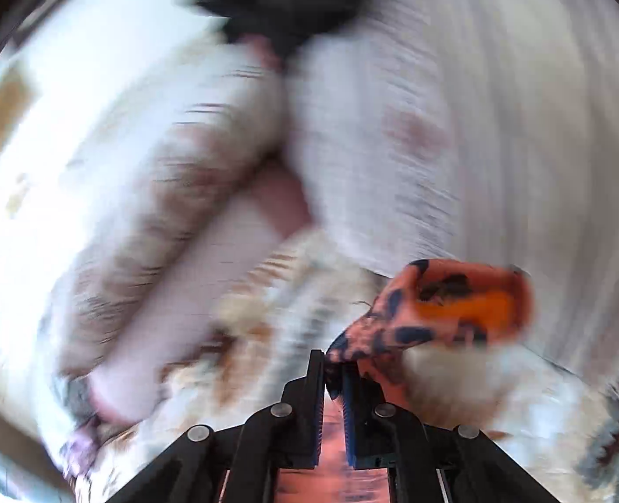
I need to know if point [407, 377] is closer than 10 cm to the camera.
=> no
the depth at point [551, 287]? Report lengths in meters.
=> 0.150
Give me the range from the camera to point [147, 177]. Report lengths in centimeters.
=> 35.7
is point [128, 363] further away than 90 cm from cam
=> no
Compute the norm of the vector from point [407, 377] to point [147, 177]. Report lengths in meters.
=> 0.447
